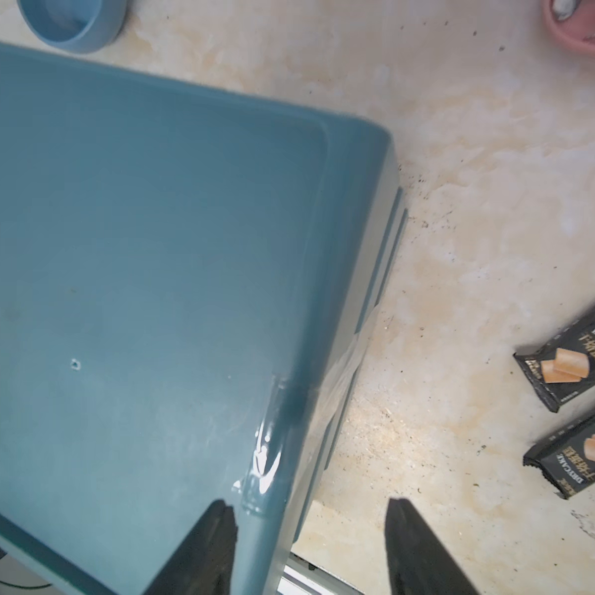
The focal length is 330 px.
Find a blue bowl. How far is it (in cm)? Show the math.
Position in the image: (75, 26)
Edge pixels: (29, 26), (121, 26)
Size in the image = 121 - 29 = 92 px
True size ≈ 8.6 cm
Depth = focal length * true size / size in the image = 330 * 8.6 / 92 = 30.8 cm
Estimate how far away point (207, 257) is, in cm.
11.3
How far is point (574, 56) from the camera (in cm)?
23.7
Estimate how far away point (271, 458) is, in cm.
11.4
